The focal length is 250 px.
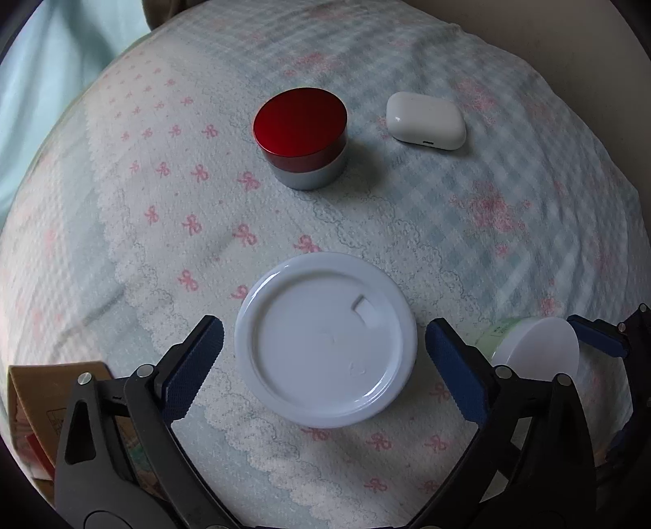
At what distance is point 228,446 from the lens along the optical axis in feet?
0.390

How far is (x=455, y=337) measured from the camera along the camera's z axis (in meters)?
0.089

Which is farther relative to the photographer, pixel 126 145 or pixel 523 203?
pixel 126 145

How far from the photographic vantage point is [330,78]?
0.568 ft

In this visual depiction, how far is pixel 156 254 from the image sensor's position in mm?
146

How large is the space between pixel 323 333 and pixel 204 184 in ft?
0.436

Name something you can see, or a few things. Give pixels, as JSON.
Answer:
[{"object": "green white-lidded can", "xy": [540, 349]}]

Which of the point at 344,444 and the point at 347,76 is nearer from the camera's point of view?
the point at 344,444

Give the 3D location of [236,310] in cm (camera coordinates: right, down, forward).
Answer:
(-5.3, 3.6, 13.9)

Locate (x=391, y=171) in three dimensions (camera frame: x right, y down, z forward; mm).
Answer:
(42, -50, 154)

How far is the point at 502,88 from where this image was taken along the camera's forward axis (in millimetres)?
167

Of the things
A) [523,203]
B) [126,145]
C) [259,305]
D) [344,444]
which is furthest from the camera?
[126,145]

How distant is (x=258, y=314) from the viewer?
0.088 meters

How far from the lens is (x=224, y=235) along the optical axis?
0.489 feet

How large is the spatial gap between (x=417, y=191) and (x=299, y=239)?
3.16 inches

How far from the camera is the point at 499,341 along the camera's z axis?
107mm

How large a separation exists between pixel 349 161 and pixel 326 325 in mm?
111

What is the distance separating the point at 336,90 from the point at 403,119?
0.062m
